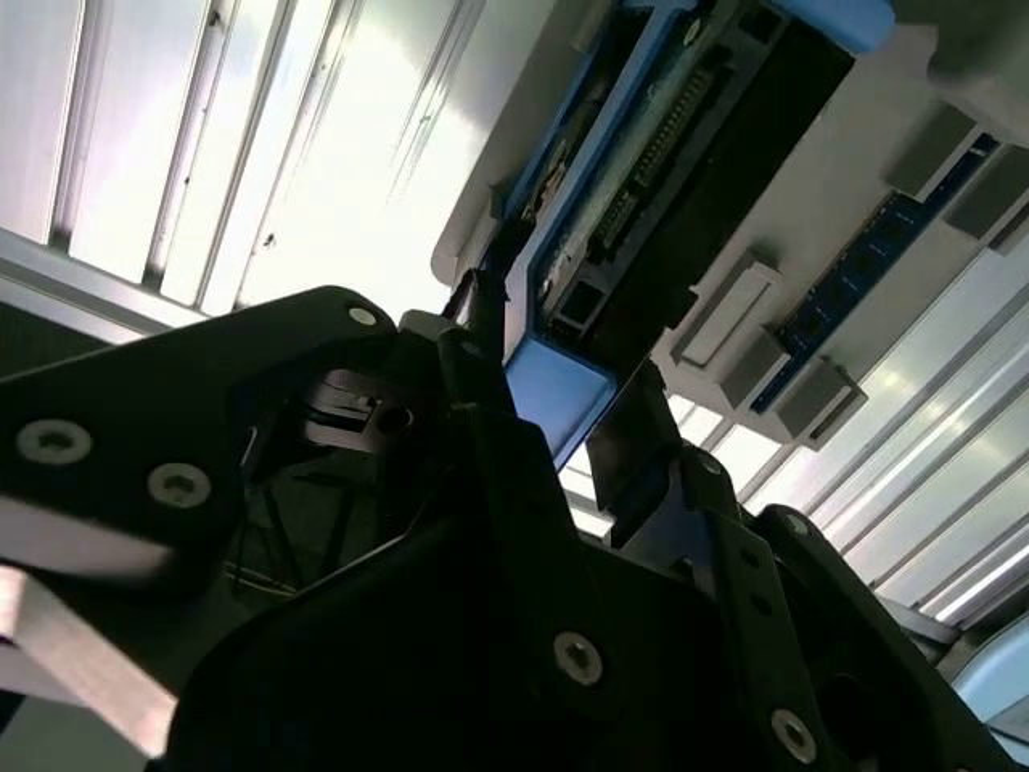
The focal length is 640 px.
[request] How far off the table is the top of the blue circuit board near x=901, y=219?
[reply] roughly 0.031 metres
